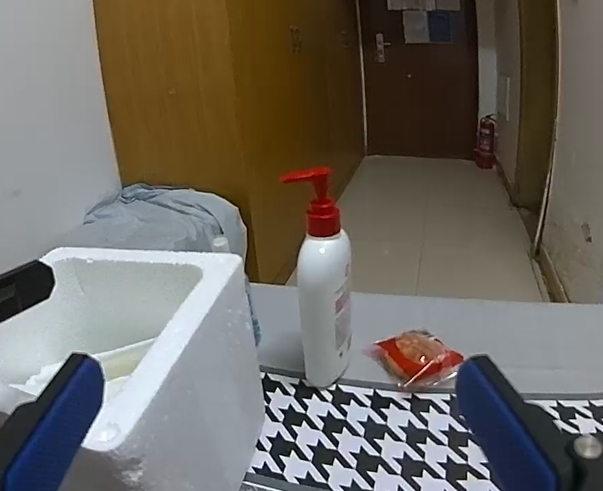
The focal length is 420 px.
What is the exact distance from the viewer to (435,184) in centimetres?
308.6

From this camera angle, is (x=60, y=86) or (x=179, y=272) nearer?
(x=179, y=272)

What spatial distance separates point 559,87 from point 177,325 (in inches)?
78.54

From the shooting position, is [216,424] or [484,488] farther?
[484,488]

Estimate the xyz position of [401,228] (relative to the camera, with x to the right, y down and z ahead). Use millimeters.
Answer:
(594, -96, 2448)

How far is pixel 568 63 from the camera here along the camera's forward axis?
1.397 m

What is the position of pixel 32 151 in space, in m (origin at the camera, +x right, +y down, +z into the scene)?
(-0.896, -0.313, 1.177)

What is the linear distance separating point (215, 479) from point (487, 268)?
79.37 inches

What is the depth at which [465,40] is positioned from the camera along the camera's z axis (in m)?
3.137

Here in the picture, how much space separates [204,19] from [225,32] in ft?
0.307

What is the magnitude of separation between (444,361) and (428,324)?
0.294ft

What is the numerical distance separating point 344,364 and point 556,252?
1721mm

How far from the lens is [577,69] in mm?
1320

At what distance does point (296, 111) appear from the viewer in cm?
194.8

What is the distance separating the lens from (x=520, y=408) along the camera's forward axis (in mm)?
83

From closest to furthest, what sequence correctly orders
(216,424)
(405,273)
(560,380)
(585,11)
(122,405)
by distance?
(122,405) → (216,424) → (560,380) → (585,11) → (405,273)

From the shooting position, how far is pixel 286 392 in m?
0.382

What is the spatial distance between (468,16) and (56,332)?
3.775m

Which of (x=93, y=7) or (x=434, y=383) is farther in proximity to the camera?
(x=93, y=7)

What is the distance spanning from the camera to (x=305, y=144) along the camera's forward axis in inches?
83.43

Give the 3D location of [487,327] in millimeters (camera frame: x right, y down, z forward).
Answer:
(208, 92, 433)

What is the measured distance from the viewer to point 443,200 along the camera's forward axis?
9.197 feet

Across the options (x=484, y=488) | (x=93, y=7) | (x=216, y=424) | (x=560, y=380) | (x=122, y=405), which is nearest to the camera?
(x=122, y=405)
